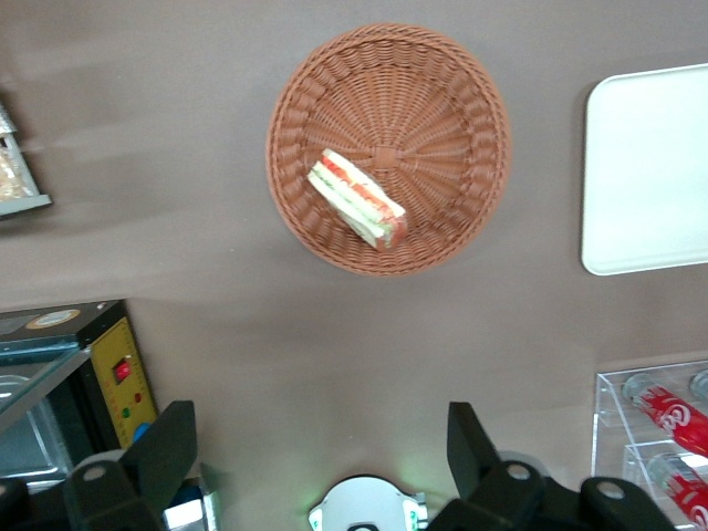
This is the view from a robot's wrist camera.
**If I'm looking through this camera, how far away is the spot at (382, 158)? Report lengths in mm.**
Approximately 556 millimetres.

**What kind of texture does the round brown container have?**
It has a woven, wicker-like texture.

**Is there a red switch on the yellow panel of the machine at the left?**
Yes, there is.

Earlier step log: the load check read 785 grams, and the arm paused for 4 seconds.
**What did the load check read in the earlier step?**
785 grams

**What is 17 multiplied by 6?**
102

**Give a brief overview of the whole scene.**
A grey surface is seen from above, with a wrapped sandwich in a round brown basket and a pale rectangular tray to the right. A black and yellow machine sits at the left, and red-labelled bottles lie in a clear rack at the lower right. Dark gripper fingers and a white rounded device appear along the bottom edge.

